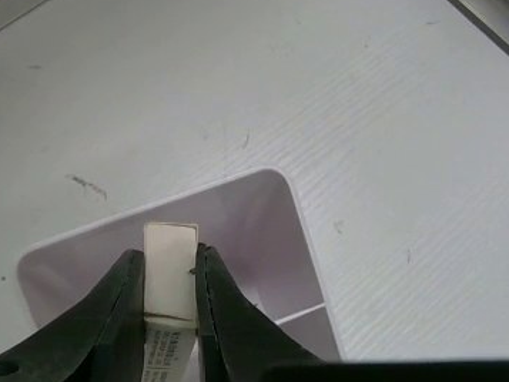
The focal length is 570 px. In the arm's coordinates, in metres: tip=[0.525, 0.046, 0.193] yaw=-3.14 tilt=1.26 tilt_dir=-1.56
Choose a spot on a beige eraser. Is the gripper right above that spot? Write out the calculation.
Beige eraser: at (168, 243)
Where the gripper would land: (172, 260)
Error right in the picture ≈ 0.000 m
Error up in the picture ≈ 0.001 m
Picture right, in the arm's axes = (cos(yaw), sin(yaw)) = (cos(-3.14), sin(-3.14)) = (-1.000, -0.002)
Picture up, in the arm's axes = (-sin(yaw), cos(yaw)) = (0.002, -1.000)
Move = error right × picture right + error up × picture up = 0.000 × (-1.000, -0.002) + 0.001 × (0.002, -1.000) = (0.000, -0.001) m
Goal = tip + move = (0.525, 0.046) + (0.000, -0.001) = (0.525, 0.045) m
Distance to move = √(0.000² + (-0.001)²) = 0.001 m
Lined up (within 0.02 m)? 0.001 < 0.02, so yes
